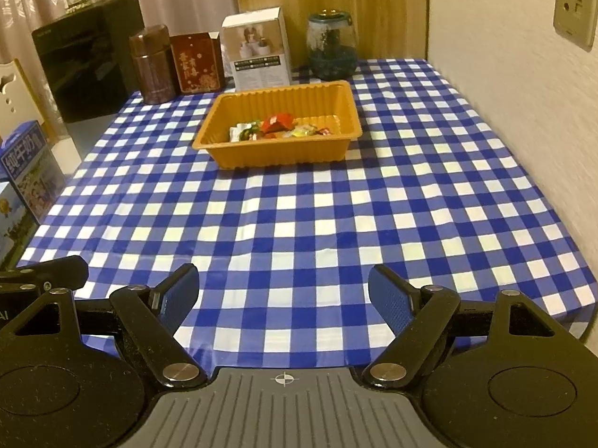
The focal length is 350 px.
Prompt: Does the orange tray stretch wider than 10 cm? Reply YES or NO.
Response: YES.

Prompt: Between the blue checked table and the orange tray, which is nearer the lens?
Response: blue checked table

